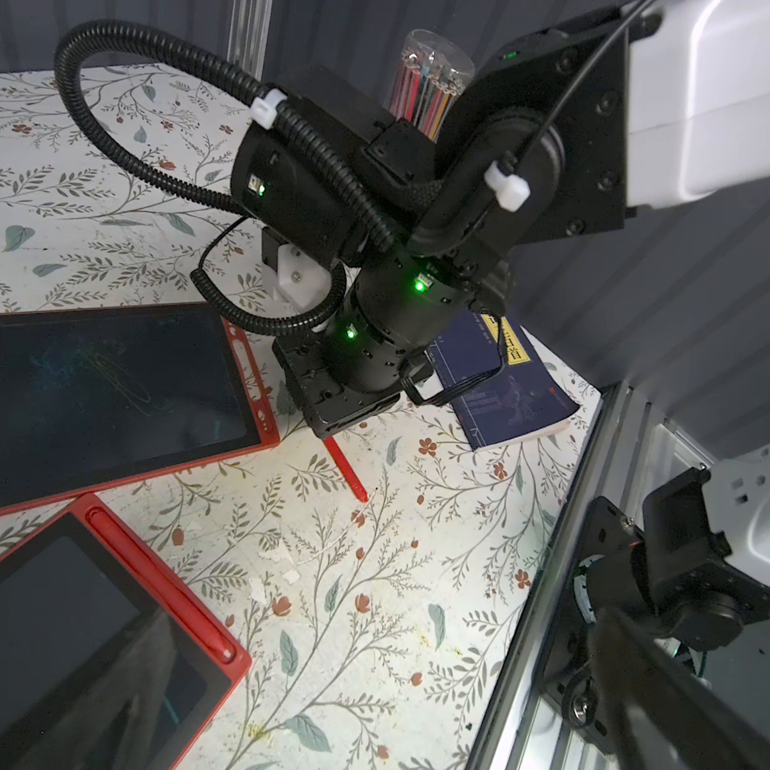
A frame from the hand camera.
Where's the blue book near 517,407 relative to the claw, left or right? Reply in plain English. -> Going by the photo, right.
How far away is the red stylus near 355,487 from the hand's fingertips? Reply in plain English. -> About 24.7 centimetres straight-line.
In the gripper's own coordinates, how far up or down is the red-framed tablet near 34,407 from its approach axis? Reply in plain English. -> You'd move 5.6 centimetres down.
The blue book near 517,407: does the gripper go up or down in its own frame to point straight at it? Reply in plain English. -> To aim directly at the blue book near 517,407, the end effector must shift, in its own frame, down.
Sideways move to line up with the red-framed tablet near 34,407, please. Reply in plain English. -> My estimate is 23.0 centimetres to the left.
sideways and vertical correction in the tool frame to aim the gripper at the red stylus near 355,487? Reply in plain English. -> It's 1.8 centimetres to the left and 13.4 centimetres down in the gripper's frame.
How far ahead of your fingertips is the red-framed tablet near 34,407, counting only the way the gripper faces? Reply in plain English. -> 18.9 centimetres more.
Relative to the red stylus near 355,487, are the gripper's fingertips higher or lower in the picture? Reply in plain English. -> The gripper's fingertips are lower in the picture.
